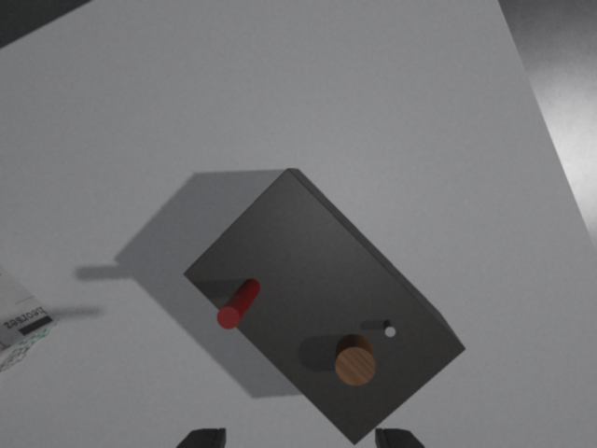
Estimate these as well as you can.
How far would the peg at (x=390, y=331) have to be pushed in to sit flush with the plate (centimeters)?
Approximately 1.0cm
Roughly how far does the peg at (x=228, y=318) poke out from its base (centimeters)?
Approximately 4.8cm
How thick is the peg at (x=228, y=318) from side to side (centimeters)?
Approximately 0.9cm
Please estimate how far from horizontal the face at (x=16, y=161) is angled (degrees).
Approximately 0°
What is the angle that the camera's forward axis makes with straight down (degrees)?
Approximately 8°
